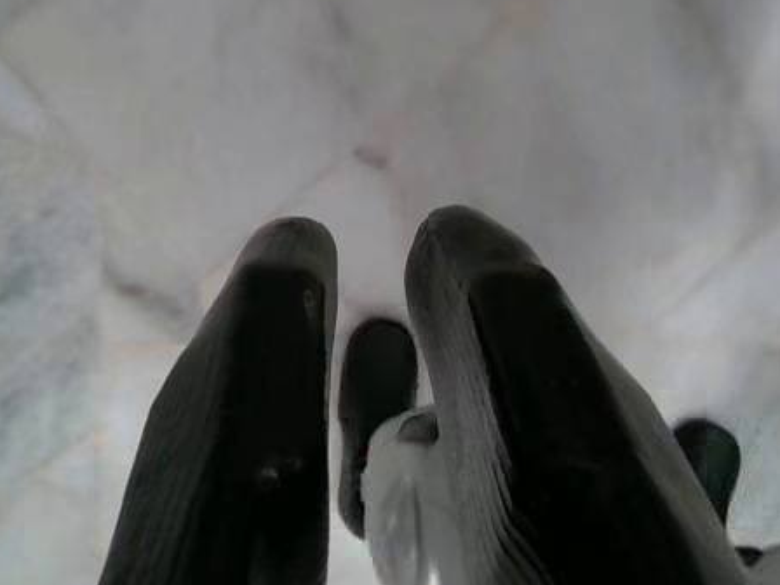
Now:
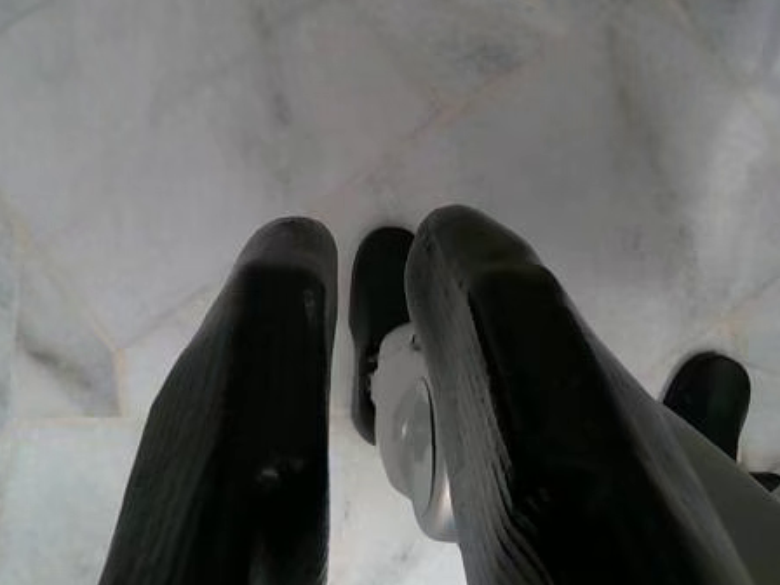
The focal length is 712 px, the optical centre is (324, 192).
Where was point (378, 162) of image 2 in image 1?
[443, 75]
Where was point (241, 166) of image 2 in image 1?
[307, 89]
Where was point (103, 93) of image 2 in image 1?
[166, 27]
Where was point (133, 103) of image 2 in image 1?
[196, 35]
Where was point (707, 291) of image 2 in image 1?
[777, 179]
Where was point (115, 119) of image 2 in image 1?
[180, 52]
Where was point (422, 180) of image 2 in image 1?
[487, 89]
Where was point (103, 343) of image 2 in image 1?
[186, 272]
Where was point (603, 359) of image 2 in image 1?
on the gripper
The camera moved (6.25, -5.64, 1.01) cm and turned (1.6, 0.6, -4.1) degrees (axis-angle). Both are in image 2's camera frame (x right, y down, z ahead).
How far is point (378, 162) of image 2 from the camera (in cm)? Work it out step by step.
In image 1: (443, 75)
Lens distortion: small
Without the rotation = (443, 75) rotated by (-1.6, -0.6, 4.1) degrees = (442, 104)
Parallax in x = 442 - 378 = 64 px
Pixels from centre = 442 - 324 = 118 px
Depth = (focal length × move right - pixels from centre × move ahead) / parallax = (712 × 6.25 - 118 × 1.01) / 64 = (4450 - 119.18) / 64 = 4330.82 / 64 = 67.7 cm
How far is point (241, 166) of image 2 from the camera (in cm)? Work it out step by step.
In image 1: (307, 89)
Lens distortion: small
Without the rotation = (307, 89) rotated by (-1.6, -0.6, 4.1) degrees = (306, 108)
Parallax in x = 306 - 241 = 65 px
Pixels from centre = 306 - 324 = -18 px
Depth = (focal length × move right - pixels from centre × move ahead) / parallax = (712 × 6.25 - (-18) × 1.01) / 65 = (4450 - (-18.18)) / 65 = 4468.18 / 65 = 68.7 cm
